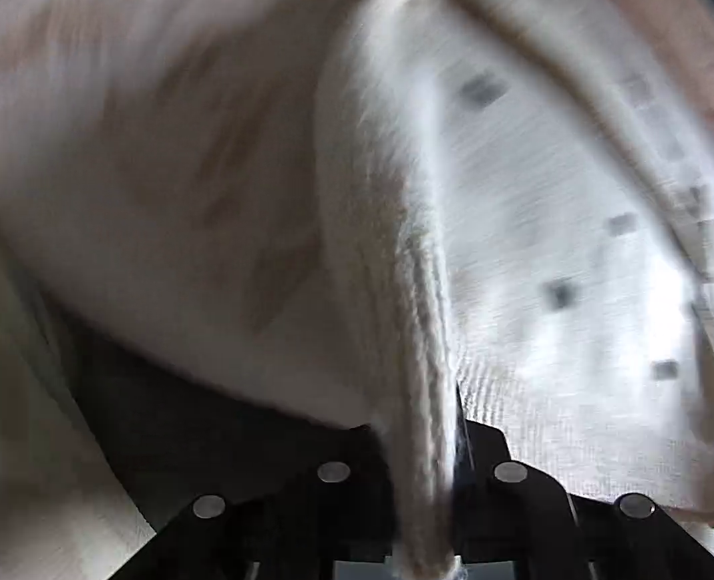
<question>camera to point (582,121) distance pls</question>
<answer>33.7 centimetres</answer>
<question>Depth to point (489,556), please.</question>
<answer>6.1 centimetres</answer>
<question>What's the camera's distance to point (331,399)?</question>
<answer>16.2 centimetres</answer>
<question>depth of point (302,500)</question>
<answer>7.0 centimetres</answer>
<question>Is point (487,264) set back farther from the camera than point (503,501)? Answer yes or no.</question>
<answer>Yes</answer>
